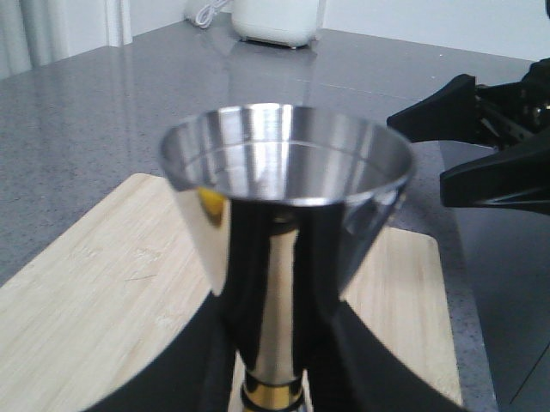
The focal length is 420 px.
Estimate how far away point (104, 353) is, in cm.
23.1
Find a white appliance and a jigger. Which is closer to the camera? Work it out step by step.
White appliance: at (279, 21), depth ≈ 93.8 cm
Jigger: at (289, 189), depth ≈ 11.2 cm
Comparison: 11.2 < 93.8
Answer: jigger
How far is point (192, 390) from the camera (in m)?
0.063
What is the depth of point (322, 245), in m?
0.068
